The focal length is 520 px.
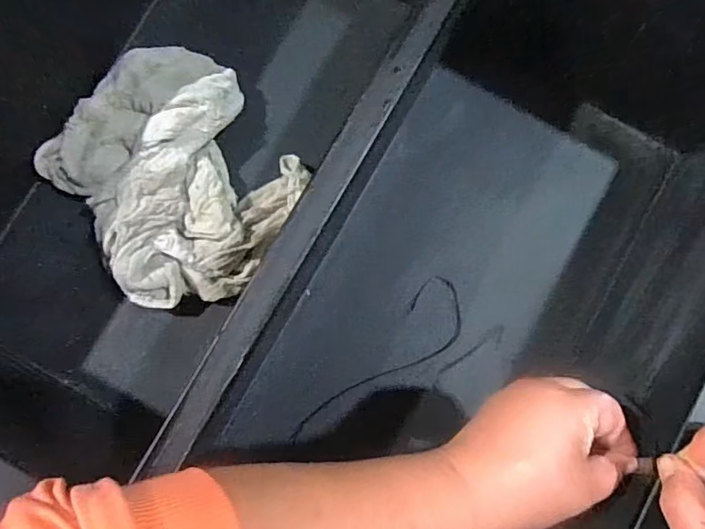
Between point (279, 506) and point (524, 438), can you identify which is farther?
point (524, 438)

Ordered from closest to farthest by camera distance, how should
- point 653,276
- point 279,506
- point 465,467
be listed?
point 279,506
point 465,467
point 653,276

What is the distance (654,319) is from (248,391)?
313 mm

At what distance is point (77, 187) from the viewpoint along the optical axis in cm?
43.4

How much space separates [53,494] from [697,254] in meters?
0.419

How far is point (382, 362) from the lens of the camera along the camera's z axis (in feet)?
1.505

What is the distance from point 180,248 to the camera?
42.9 cm

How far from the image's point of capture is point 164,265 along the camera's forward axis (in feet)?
1.375

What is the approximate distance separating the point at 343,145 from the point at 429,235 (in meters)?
0.180

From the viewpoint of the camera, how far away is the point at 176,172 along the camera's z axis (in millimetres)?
425

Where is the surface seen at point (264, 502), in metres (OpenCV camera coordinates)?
(-0.039, 0.106, 0.229)

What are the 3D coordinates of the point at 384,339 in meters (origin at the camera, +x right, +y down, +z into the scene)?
(0.027, 0.066, 0.461)

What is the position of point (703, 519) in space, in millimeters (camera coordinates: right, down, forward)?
(170, 124, 258)

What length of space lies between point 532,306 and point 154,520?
0.364 m

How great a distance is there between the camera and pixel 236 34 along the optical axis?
536 mm

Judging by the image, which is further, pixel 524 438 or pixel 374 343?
pixel 374 343

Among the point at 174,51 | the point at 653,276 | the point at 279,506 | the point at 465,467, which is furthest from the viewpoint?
the point at 174,51

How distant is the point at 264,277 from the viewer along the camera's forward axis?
304 mm

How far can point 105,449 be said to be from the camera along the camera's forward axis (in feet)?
1.373

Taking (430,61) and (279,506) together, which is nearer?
(279,506)

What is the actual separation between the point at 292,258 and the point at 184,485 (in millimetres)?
134

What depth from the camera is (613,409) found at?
303 mm

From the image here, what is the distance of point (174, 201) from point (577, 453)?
1.119ft
